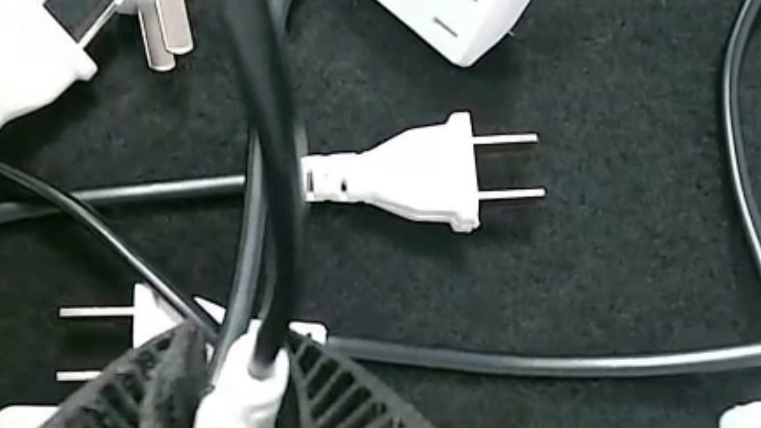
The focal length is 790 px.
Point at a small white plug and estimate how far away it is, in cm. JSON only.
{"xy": [419, 176], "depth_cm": 17.0}
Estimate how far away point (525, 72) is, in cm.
19.0
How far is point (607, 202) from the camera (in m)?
0.181
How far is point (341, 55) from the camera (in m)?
0.189
